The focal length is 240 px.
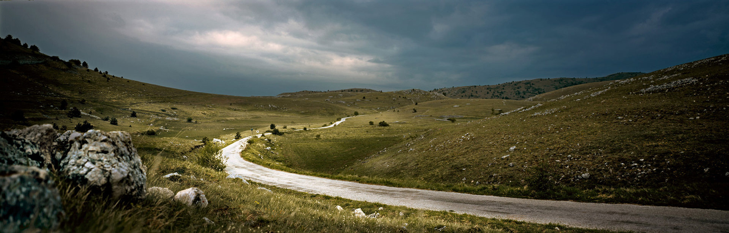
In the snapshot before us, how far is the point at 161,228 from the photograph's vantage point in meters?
3.25

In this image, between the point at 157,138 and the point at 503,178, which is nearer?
the point at 503,178

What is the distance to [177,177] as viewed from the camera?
7.77 metres

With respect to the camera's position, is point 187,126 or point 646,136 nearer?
point 646,136

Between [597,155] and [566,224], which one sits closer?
[566,224]

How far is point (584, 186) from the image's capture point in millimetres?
12930

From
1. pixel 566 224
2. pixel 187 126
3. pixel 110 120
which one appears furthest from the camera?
pixel 187 126

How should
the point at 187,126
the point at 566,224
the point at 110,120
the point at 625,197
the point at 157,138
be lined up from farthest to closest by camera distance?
the point at 187,126, the point at 110,120, the point at 157,138, the point at 625,197, the point at 566,224

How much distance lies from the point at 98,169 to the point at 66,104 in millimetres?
71634

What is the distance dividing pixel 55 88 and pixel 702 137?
132m

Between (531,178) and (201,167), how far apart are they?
19.8 meters

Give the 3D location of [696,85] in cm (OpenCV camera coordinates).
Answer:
(2899, -270, 2070)

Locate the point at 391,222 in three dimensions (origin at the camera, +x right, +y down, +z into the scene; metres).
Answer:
(0.86, 3.40, 7.59)

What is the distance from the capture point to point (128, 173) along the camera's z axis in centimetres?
377

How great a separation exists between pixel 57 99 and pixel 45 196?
84.6 meters

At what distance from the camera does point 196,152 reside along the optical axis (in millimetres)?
25750

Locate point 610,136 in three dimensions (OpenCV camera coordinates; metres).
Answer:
(17.10, 1.38, 16.45)

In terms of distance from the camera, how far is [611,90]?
93.0 ft

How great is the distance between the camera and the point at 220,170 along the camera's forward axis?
62.9 ft

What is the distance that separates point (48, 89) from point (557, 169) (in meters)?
117

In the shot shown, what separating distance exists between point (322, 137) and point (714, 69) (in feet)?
176

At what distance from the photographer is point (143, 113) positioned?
7388cm

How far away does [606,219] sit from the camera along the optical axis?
30.0 feet
